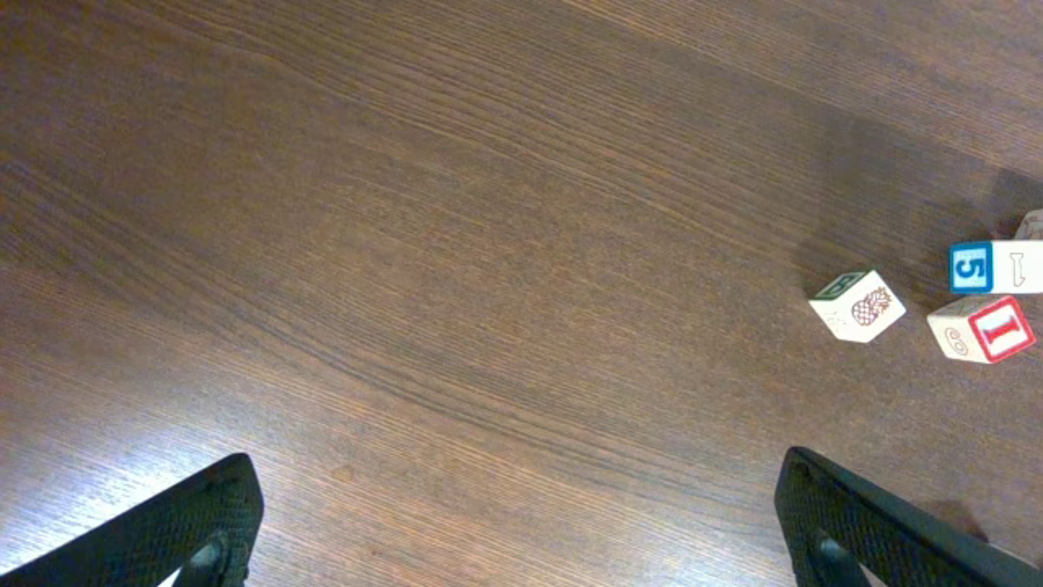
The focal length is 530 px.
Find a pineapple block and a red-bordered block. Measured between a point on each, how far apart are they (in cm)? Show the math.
Pineapple block: pixel (856, 304), depth ≈ 29.8 cm
Red-bordered block: pixel (1001, 328), depth ≈ 29.7 cm
Difference across the image ≈ 8.4 cm
Depth difference = 29.8 - 29.7 = 0.1 cm
Total distance = √(difference across the image² + depth difference²) = √(8.4² + 0.1²) = 8.4 cm
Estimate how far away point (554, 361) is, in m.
0.33
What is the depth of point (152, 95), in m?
0.33
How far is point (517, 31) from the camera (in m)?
0.33
